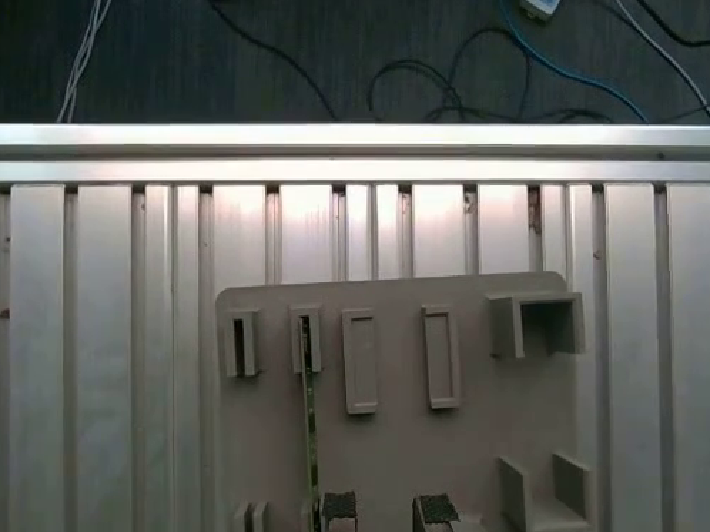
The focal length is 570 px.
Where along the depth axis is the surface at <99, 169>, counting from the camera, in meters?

~0.338 m.

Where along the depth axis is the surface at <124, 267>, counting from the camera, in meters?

~0.333 m.

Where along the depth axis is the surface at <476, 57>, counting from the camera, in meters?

~1.232 m.

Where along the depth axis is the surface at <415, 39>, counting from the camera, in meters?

~1.228 m.

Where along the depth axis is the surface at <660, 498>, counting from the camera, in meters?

~0.334 m.

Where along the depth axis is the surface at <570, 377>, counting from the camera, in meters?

~0.333 m.

